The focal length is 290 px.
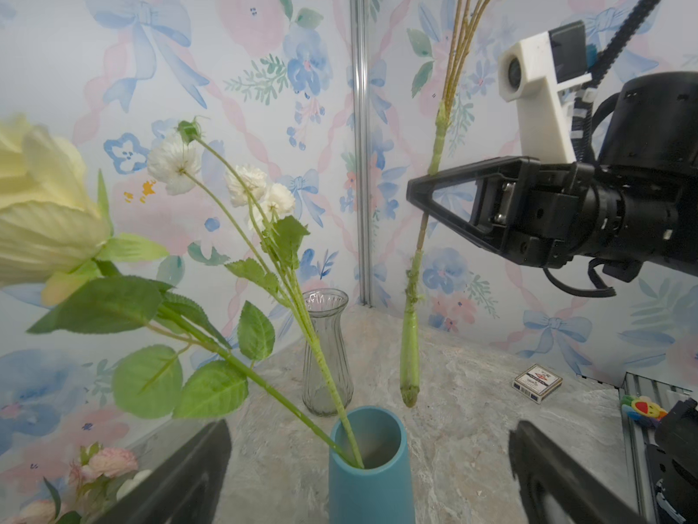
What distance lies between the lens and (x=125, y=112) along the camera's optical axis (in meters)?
0.499

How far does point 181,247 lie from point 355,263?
0.545m

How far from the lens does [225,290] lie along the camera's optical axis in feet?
2.197

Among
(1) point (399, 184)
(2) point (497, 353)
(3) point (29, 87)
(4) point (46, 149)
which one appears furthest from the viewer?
(1) point (399, 184)

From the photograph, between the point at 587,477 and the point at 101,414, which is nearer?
the point at 587,477

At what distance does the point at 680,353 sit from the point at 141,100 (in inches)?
43.55

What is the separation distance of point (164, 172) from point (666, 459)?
0.806 meters

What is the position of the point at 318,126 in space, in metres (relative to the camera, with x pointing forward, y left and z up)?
(0.796, 0.078, 0.336)

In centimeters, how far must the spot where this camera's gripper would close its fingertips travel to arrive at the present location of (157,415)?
10.5

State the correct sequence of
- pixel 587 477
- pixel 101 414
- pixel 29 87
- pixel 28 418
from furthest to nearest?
pixel 101 414 > pixel 28 418 > pixel 29 87 > pixel 587 477

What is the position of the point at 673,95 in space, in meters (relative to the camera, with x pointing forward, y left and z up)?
(0.186, -0.220, 0.106)

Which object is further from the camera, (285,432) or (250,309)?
(285,432)

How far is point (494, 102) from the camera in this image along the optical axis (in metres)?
0.657

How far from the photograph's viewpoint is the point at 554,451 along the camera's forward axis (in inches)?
2.81

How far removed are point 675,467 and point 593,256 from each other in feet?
1.256

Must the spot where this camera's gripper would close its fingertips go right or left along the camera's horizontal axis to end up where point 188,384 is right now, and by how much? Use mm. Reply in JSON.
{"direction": "left", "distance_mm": 102}

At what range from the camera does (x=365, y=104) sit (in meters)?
0.873

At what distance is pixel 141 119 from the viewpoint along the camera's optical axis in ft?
1.691

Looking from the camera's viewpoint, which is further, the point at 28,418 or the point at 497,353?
the point at 497,353

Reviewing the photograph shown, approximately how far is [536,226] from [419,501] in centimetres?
41.3

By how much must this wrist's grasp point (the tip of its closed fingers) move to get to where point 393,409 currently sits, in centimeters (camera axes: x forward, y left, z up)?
(48.0, -8.4, -22.2)

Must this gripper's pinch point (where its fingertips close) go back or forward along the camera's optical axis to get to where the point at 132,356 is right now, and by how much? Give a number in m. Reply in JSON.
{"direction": "forward", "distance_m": 0.058}

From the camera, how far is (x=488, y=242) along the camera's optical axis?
215mm

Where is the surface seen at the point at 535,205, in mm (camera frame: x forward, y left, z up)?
(192, -128, 36)

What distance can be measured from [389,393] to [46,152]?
611 mm

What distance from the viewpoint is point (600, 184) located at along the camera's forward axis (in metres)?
0.210

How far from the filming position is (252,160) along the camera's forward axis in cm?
67.2
